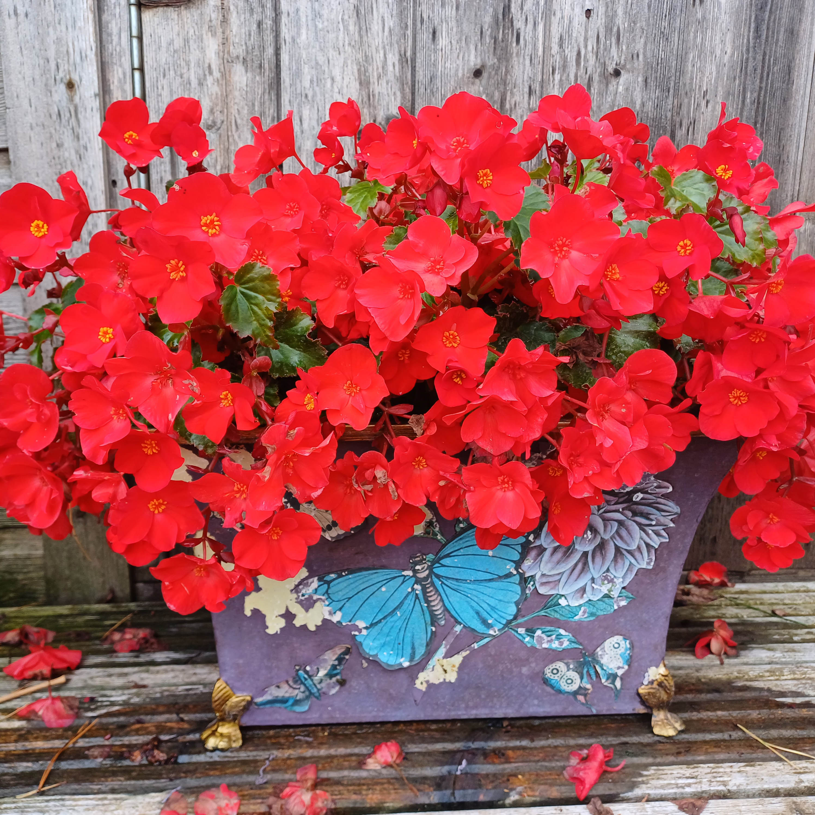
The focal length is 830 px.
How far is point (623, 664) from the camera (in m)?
0.674
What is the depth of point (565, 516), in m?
0.577
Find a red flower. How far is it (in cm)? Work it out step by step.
Position in the image: (568, 244)
Endpoints: (555, 297), (585, 199)
Size in the image = sqrt((585 - 555)^2 + (297 - 199)^2) = 102 px
Real size: about 6.4 cm
Depth = focal length * real size / size in the image = 830 * 6.4 / 102 = 52.1 cm
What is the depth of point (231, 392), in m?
0.526
